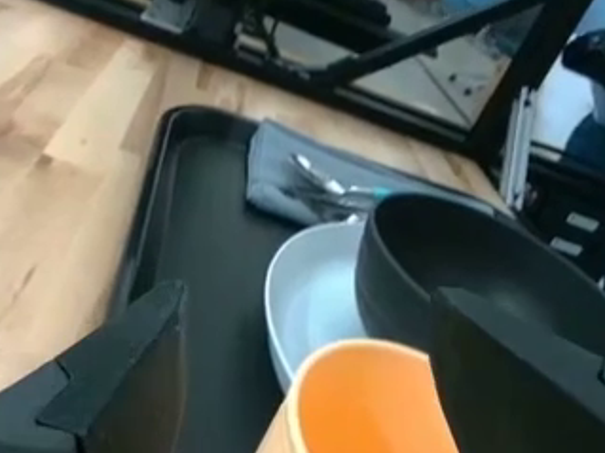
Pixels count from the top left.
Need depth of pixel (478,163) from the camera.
~789 millimeters.
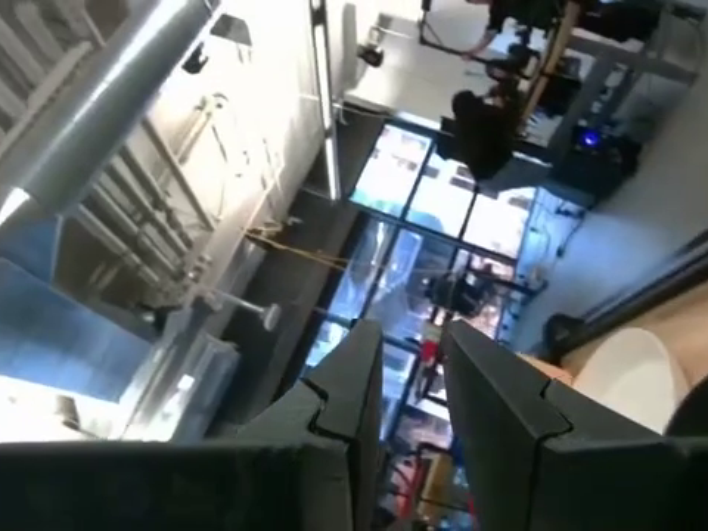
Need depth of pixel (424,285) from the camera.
~4738 millimeters.
